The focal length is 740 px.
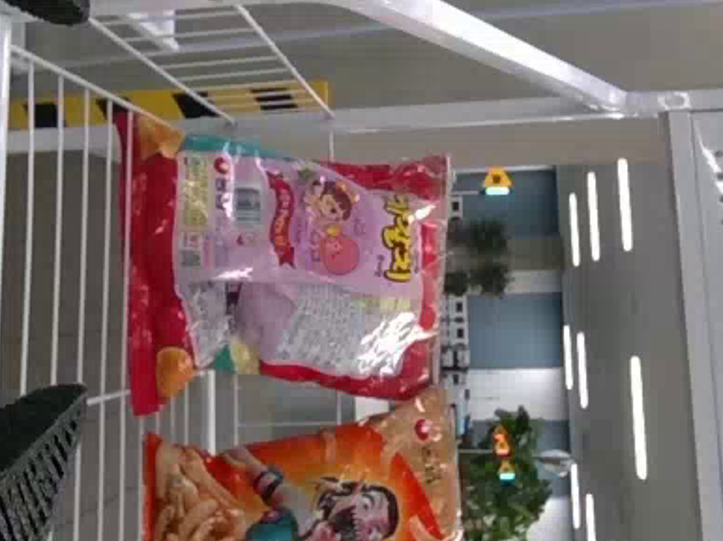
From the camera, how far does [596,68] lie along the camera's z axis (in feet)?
4.866

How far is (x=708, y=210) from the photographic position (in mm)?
501

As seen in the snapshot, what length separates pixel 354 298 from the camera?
19.91 inches

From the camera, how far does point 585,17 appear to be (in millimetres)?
1486

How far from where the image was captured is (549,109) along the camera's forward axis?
20.42 inches

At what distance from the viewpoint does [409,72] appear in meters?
1.581

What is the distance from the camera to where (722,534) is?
0.496 meters

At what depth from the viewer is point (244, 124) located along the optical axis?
55.9 cm

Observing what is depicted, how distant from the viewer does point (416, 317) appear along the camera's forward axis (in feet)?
1.704
